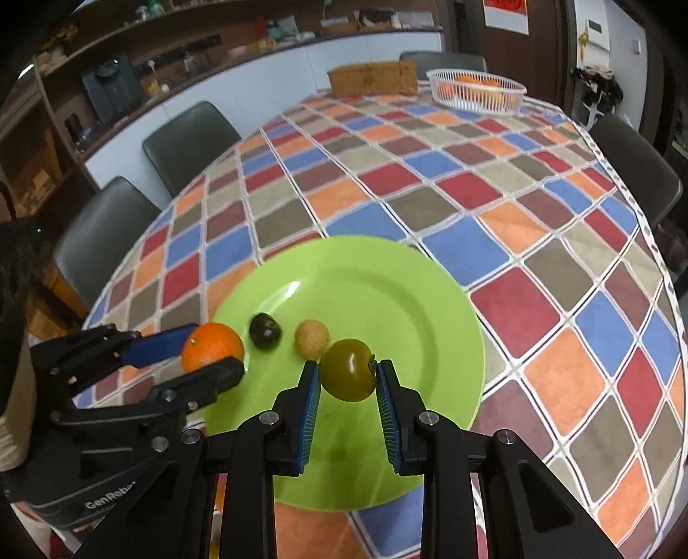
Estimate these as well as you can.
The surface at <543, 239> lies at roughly 22 centimetres from the camera.
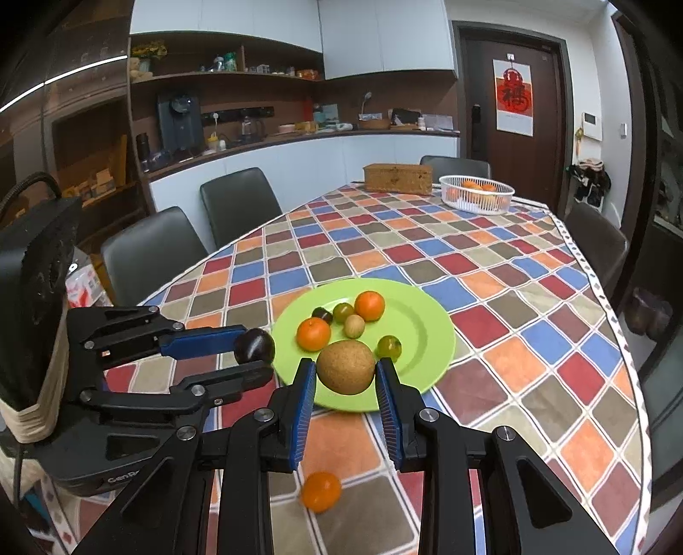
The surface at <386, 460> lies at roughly 19 centimetres from the camera.
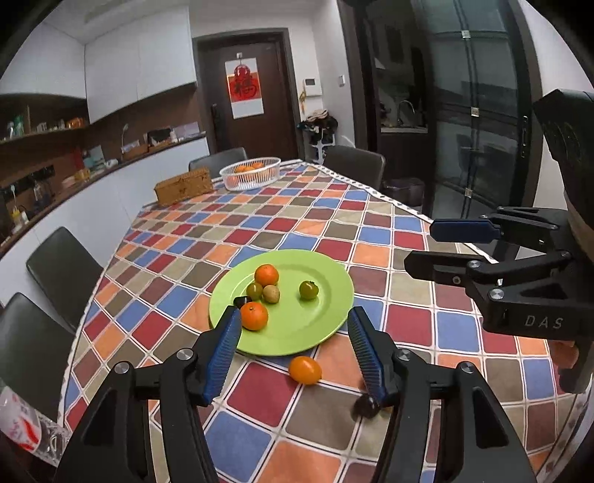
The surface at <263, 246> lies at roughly 49 centimetres from the camera.
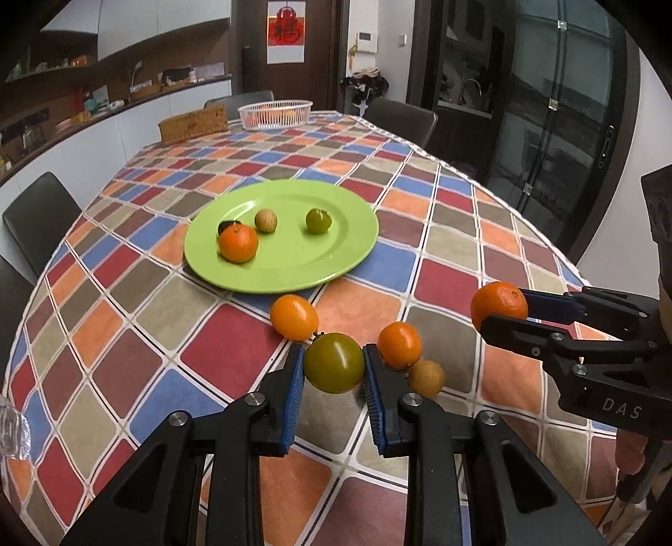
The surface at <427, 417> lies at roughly 7 centimetres from the camera.
